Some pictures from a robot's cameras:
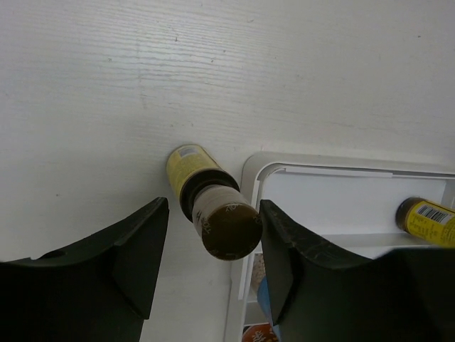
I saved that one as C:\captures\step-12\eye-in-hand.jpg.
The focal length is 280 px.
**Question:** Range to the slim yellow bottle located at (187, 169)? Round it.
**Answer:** That's 0.18 m.

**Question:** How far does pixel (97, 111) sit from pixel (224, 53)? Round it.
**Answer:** Estimated: 0.12 m.

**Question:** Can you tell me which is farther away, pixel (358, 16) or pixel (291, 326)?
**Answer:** Pixel (358, 16), by depth.

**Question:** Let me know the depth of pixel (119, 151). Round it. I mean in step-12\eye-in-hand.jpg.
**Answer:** Roughly 0.25 m.

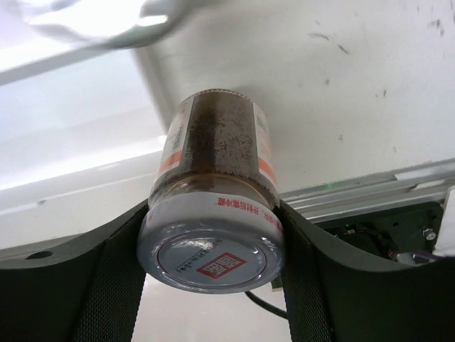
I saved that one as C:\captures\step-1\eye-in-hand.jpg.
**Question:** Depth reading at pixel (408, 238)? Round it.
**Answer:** It's 0.32 m away.

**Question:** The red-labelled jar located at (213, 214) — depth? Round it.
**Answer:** Approximately 0.10 m.

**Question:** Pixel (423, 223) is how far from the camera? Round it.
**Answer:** 0.31 m from the camera.

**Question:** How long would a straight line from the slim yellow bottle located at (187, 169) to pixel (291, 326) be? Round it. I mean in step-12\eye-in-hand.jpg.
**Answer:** roughly 0.12 m

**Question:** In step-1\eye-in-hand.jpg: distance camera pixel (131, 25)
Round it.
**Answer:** Pixel (131, 25) sits about 0.20 m away.

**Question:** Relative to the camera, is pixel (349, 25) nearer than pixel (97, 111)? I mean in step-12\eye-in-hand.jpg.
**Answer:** no

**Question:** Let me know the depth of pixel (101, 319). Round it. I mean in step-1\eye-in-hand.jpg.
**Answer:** Approximately 0.08 m.

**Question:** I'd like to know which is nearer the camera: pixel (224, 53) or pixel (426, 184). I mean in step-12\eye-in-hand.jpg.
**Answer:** Pixel (224, 53) is closer to the camera.

